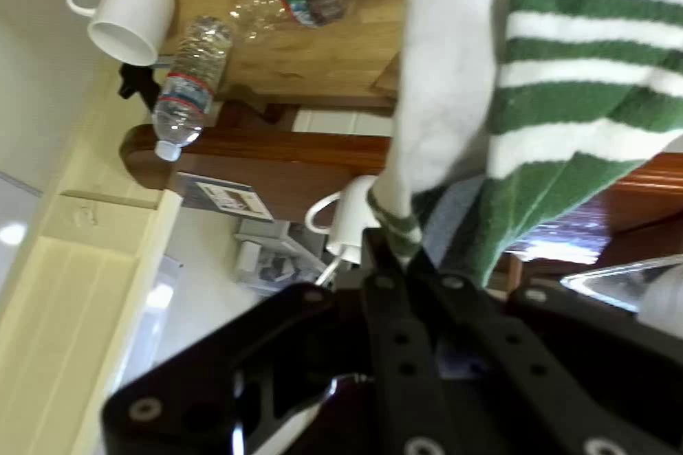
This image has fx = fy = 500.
wondering how long the bottle located at x=203, y=50 is -> About 20.0 centimeters.
Grasp planning: width of the bottle located at x=203, y=50? -> About 6.1 centimeters.
Give me the range from the camera to the towel located at x=622, y=64. -> About 13.4 centimeters.
Please tell me whether the white mug located at x=127, y=29 or the bottle located at x=203, y=50 is farther from the camera. -> The bottle.
